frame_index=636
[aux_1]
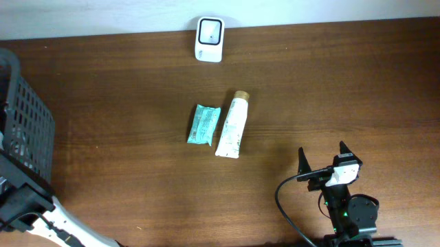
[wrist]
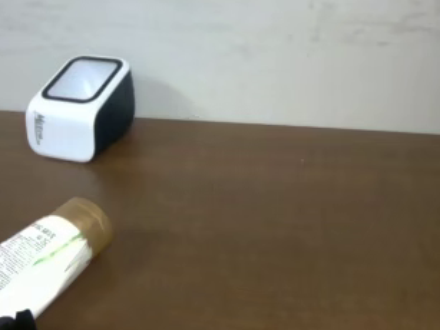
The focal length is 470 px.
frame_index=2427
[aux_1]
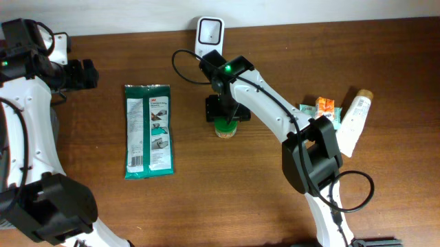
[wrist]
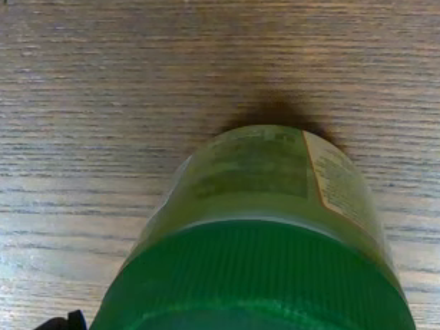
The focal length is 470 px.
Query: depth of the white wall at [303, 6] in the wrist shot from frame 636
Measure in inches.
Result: 21.7
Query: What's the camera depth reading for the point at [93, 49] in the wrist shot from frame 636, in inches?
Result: 24.7
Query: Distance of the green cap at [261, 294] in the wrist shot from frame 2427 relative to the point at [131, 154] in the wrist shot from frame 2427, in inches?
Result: 3.6
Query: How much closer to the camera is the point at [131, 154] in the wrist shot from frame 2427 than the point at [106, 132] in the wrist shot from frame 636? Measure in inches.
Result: 15.8
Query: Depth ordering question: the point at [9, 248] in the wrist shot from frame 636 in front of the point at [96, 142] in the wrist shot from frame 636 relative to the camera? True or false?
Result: True.
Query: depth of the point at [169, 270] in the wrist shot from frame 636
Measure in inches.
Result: 14.7
